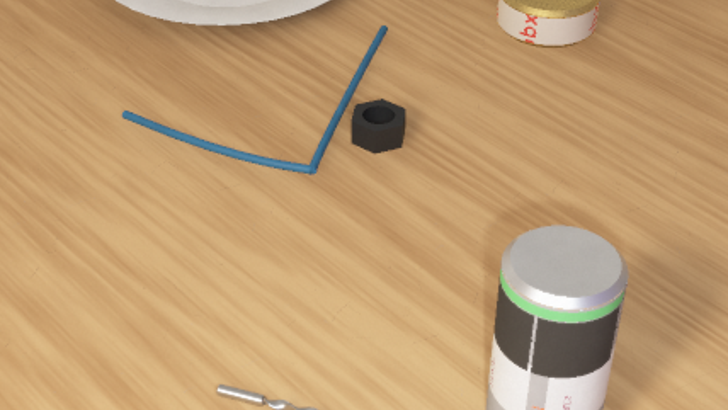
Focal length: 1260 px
Estimate depth: the nut @ (378, 126). In cm, please. Roughly is fine. Digits only. 93
Estimate depth: the spot at (633, 295). In cm, please. Roughly is fine. Digits only. 82
Estimate depth: the can @ (548, 7). In cm, please. Roughly is fine. Digits only. 104
Estimate depth: the spot at (130, 191). In cm, please. Roughly is fine. Digits only. 90
Estimate depth: the spot at (193, 0). In cm, please. Roughly is fine. Digits only. 111
